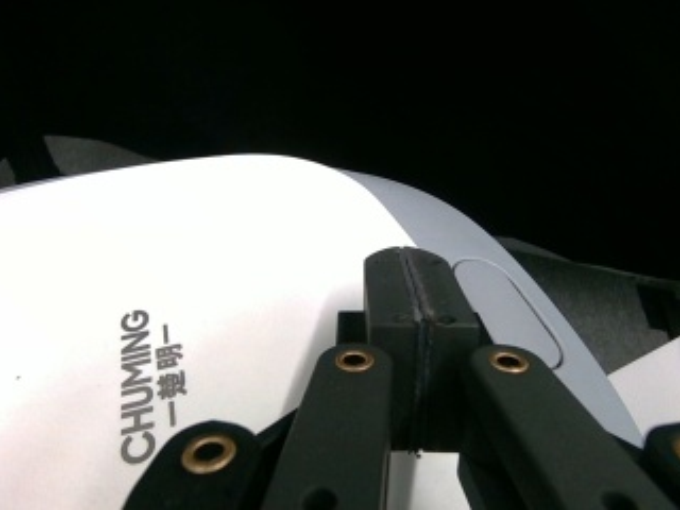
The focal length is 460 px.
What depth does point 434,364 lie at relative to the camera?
82 mm

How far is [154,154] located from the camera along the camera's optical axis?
1.425 m

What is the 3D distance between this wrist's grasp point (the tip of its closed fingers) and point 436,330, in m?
0.033

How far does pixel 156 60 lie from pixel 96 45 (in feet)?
0.547

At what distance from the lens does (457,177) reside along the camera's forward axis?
116.3 cm

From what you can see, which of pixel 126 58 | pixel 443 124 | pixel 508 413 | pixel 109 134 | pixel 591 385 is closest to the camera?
pixel 508 413

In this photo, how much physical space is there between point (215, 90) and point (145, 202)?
1150 millimetres

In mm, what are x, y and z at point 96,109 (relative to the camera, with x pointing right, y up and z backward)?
(-699, 420, -1356)

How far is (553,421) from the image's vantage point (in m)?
0.059

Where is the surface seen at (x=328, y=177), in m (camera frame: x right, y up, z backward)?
(-0.004, 0.028, -0.169)

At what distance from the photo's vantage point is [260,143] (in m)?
1.265

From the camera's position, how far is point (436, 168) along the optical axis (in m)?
1.164

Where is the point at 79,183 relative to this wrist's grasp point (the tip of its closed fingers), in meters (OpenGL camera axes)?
(-0.100, 0.031, -0.041)

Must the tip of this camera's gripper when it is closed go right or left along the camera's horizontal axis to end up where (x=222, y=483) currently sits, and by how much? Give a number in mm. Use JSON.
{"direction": "left", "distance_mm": 28}

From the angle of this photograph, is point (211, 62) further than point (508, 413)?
Yes

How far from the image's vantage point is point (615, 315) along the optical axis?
1.214m

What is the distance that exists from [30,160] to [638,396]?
1.573 m

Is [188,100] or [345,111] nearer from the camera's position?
[345,111]

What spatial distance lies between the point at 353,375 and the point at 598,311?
1.356 metres

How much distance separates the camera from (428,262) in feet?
0.382

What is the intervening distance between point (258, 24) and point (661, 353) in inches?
41.27

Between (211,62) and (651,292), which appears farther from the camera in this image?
(651,292)

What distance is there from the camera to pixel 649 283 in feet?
4.296

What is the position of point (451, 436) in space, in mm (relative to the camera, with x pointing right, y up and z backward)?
(20, -33, -83)

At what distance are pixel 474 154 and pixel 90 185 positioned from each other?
1.061m

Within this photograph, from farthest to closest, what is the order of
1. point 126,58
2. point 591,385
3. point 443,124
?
point 126,58 > point 443,124 > point 591,385

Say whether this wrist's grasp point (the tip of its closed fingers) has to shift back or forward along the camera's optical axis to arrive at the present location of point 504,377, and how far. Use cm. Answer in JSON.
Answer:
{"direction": "back", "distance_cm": 4.4}
